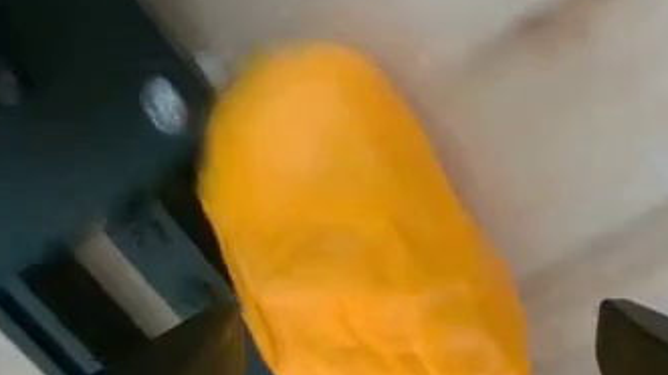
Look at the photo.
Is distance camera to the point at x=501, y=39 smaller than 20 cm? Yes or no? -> yes
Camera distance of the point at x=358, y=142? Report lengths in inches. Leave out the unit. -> 4.9
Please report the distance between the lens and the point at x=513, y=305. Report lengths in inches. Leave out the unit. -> 5.5
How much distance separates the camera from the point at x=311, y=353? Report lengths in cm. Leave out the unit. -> 13.2
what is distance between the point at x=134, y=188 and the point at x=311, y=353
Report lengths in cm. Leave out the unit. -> 5.3
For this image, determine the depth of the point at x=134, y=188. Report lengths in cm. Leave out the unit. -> 14.5
